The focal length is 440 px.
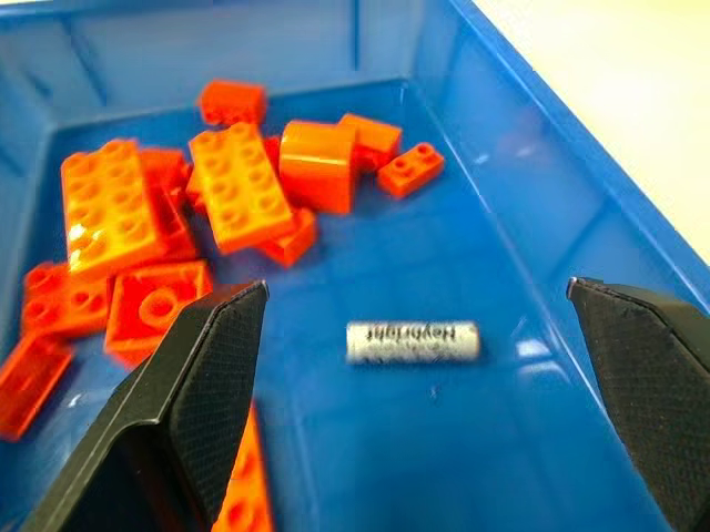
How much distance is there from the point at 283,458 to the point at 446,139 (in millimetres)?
171

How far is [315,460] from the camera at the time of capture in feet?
0.451

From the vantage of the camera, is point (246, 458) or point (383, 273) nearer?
point (246, 458)

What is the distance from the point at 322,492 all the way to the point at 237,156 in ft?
0.440

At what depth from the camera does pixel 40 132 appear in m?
0.225

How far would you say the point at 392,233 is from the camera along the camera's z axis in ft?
0.645

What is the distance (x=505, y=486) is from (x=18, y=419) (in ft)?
0.511

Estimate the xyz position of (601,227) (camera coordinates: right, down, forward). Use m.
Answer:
(0.077, -0.011, 0.138)

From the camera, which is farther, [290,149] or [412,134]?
[412,134]

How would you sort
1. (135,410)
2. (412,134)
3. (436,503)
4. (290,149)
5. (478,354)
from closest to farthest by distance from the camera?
(135,410)
(436,503)
(478,354)
(290,149)
(412,134)

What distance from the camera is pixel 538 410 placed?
14.7 centimetres

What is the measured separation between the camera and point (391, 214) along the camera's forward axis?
0.665ft

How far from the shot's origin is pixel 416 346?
0.154m

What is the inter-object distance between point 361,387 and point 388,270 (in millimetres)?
53

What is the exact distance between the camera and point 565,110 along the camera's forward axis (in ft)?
0.505

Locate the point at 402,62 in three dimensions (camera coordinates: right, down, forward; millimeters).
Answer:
(27, -118, 258)

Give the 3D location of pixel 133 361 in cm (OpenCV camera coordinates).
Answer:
(-7.6, 3.4, 14.9)

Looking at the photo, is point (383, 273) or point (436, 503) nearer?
point (436, 503)

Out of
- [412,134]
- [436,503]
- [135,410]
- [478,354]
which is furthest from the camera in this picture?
[412,134]

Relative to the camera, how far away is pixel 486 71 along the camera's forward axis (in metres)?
0.183

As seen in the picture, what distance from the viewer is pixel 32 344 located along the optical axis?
14.7cm

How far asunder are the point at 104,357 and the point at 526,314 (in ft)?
0.523

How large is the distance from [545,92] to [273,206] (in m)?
0.109
